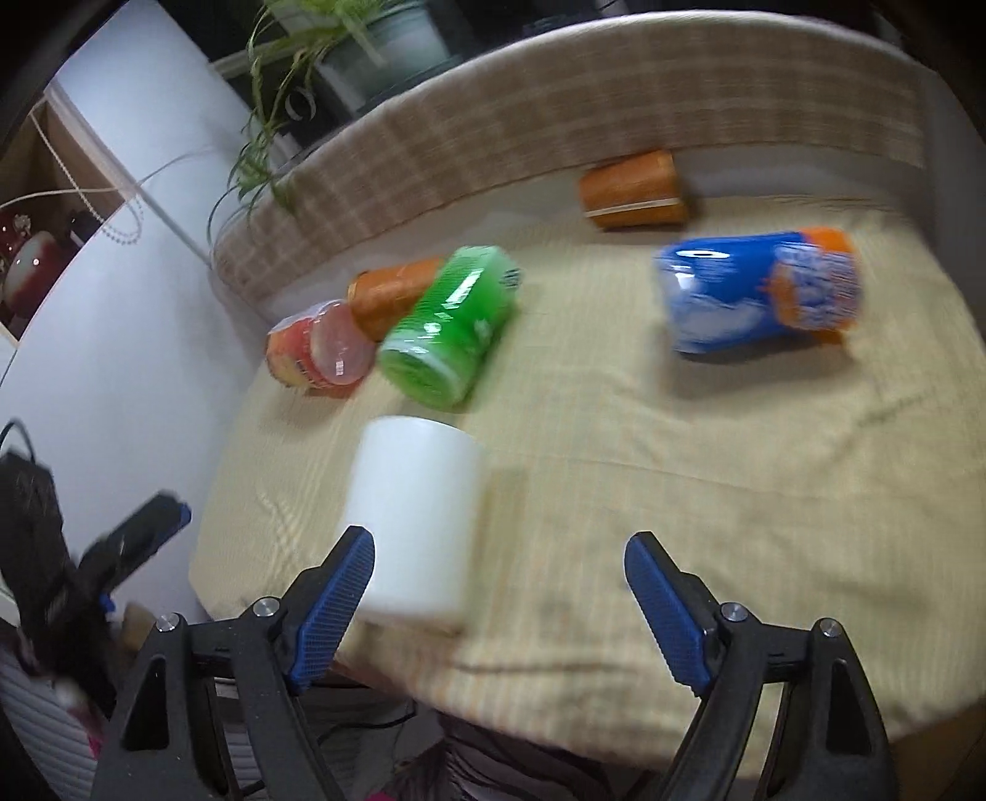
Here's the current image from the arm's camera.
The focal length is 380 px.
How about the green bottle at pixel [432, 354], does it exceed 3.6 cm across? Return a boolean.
true
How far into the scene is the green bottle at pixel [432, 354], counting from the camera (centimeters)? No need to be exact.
23 cm
